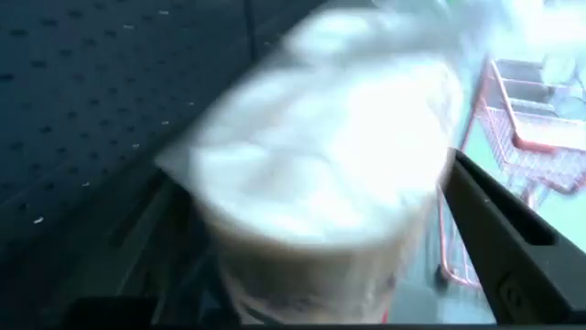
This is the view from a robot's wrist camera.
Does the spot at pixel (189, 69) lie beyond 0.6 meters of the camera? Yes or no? no
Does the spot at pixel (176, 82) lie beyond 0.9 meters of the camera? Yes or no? no
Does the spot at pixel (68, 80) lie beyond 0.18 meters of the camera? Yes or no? yes
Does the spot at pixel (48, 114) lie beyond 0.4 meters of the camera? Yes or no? no
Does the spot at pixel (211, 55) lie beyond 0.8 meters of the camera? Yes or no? no
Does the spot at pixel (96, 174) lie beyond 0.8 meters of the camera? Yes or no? no
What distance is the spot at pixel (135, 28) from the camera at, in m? 0.34 meters
